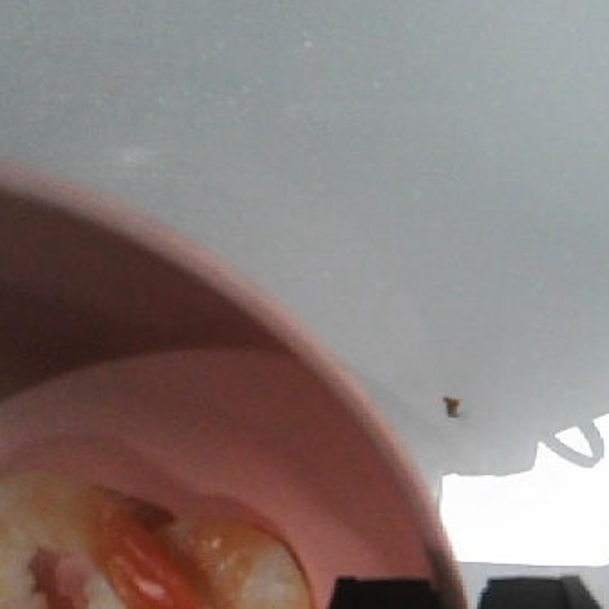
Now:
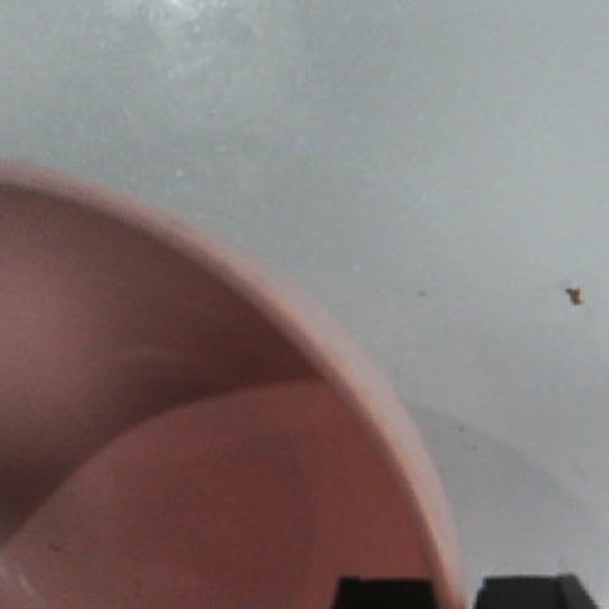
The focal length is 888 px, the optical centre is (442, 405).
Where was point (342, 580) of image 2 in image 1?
on the gripper
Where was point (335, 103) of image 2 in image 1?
[188, 84]
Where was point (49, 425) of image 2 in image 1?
out of view
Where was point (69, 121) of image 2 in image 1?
out of view
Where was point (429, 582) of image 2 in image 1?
on the gripper
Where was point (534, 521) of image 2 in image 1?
out of view
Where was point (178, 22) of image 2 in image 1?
out of view
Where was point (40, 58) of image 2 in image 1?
out of view
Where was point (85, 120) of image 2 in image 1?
out of view
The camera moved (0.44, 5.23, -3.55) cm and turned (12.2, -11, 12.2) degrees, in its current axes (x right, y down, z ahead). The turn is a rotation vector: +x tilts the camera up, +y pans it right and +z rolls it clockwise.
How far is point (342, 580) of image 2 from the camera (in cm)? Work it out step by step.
Same point in image 1: it moves with the camera, so can't triangulate
Estimated depth ~ 10.7 cm
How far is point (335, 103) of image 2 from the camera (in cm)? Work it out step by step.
Same point in image 1: (188, 84)
Lens distortion: small
With the camera's turn undone = (188, 84) rotated by (-12.2, 11, -12.2) degrees = (334, 330)
Parallax in y = 330 - 103 = 227 px
Pixels from centre = 330 - 405 = -75 px
Depth = (focal length * move down - pixels from centre * move ahead) / parallax = (888 * 5.23 - (-75) * (-3.55)) / 227 = (4644.24 - 266.25) / 227 = 4377.99 / 227 = 19.3 cm
